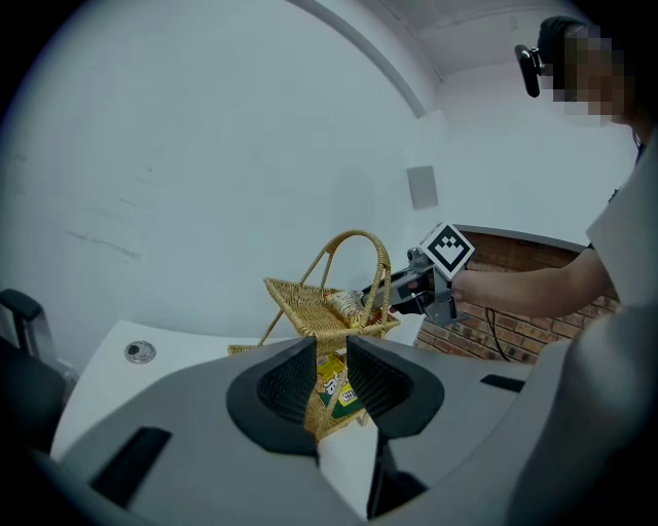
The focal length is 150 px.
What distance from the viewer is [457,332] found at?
2.124 feet

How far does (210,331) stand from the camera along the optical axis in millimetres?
359

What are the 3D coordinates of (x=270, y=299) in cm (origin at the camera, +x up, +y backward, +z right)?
(-11.3, -45.5, -18.3)

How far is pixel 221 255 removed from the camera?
35.5 cm

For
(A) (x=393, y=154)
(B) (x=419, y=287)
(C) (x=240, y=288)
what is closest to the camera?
(B) (x=419, y=287)

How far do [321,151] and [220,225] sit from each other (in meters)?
0.382

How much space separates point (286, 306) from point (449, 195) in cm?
94.2

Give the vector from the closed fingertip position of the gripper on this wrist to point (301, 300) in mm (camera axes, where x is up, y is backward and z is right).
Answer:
(-16, -170, -61)

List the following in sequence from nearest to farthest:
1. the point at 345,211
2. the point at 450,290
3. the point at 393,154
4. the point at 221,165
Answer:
1. the point at 450,290
2. the point at 221,165
3. the point at 345,211
4. the point at 393,154

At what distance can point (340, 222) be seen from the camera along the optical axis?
0.547m

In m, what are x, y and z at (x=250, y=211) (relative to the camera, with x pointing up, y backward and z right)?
(0.138, -0.374, -0.212)

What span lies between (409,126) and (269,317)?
119.1 centimetres

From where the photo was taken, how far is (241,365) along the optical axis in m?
0.063

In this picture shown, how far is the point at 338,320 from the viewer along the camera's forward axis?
0.821 feet

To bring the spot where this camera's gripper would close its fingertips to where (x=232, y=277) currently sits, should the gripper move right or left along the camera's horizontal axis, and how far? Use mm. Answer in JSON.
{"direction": "left", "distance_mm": 273}

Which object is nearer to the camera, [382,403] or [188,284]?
[382,403]

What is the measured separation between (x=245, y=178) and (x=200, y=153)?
132 millimetres

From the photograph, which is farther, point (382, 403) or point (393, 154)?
point (393, 154)

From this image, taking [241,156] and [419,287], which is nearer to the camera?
[419,287]

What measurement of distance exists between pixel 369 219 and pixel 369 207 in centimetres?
5.1

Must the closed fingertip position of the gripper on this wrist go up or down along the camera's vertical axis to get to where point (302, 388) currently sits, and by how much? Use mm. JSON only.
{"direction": "down", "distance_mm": 31}

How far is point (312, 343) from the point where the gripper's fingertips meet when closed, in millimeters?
23

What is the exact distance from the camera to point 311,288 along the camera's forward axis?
1.008 ft

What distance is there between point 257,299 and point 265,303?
0.098 feet

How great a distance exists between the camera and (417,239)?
756 mm

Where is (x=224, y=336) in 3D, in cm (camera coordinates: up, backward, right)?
(-21.9, -38.4, -31.3)

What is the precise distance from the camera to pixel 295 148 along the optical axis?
39.8cm
